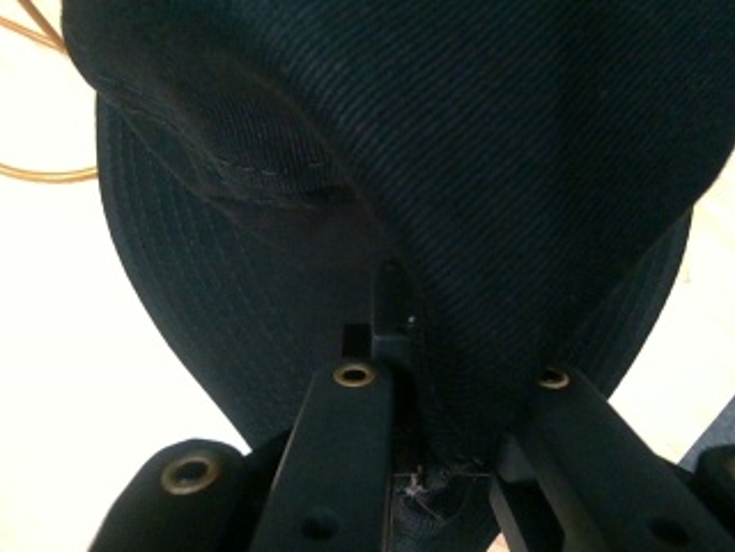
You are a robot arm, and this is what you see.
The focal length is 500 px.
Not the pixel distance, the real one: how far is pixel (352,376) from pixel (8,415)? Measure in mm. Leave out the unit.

256

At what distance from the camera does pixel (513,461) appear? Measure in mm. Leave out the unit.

78

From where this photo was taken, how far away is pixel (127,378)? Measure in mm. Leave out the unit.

261

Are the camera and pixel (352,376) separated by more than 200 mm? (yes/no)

No

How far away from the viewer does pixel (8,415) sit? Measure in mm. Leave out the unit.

254

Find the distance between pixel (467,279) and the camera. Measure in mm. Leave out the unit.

71

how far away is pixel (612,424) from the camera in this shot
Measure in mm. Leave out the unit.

68

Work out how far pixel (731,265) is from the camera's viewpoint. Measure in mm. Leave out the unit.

298

